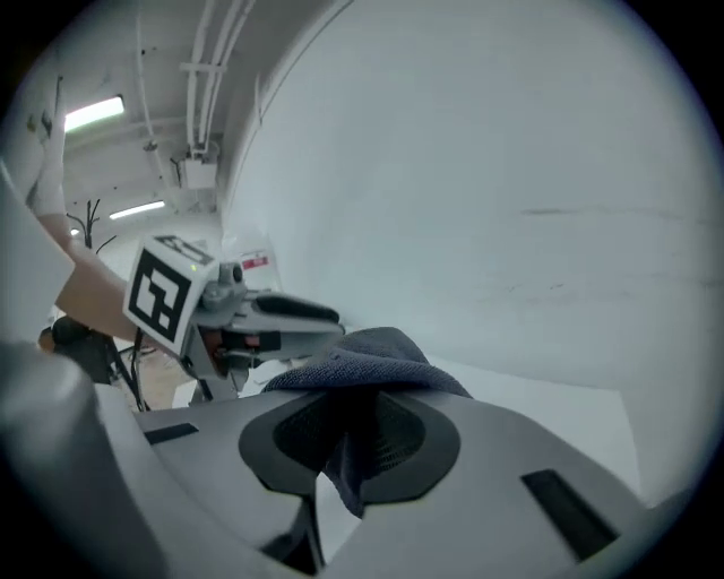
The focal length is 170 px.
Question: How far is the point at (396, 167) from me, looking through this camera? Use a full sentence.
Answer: Seen from the camera, the point at (396, 167) lies at a depth of 36.6 cm.

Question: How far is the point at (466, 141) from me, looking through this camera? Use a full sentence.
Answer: Seen from the camera, the point at (466, 141) lies at a depth of 24.2 cm.

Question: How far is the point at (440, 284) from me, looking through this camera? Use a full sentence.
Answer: Seen from the camera, the point at (440, 284) lies at a depth of 36.9 cm.

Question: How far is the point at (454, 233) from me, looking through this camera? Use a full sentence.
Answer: Seen from the camera, the point at (454, 233) lies at a depth of 32.0 cm.

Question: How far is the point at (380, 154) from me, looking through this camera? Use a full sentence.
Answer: Seen from the camera, the point at (380, 154) lies at a depth of 38.2 cm.

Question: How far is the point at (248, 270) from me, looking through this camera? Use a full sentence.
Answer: Seen from the camera, the point at (248, 270) lies at a depth of 100.9 cm.

